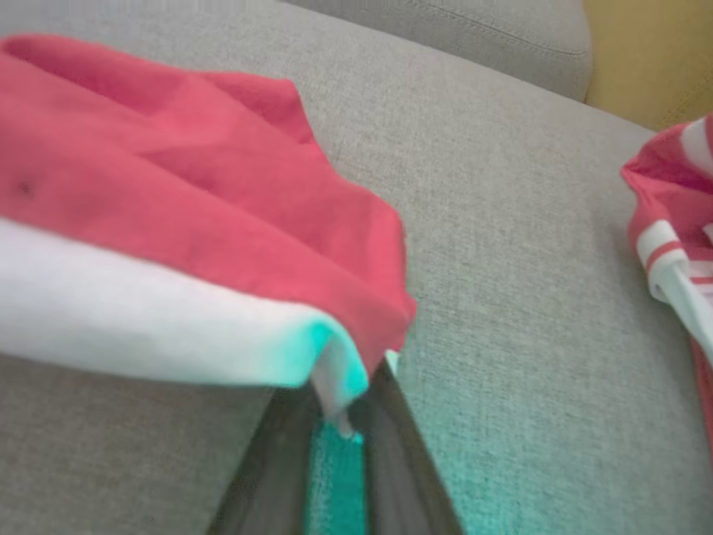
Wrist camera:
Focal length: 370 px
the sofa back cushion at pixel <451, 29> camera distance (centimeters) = 39
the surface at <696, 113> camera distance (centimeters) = 36
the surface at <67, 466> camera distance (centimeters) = 7
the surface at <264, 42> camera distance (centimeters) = 19
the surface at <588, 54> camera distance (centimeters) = 44
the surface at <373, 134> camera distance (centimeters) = 16
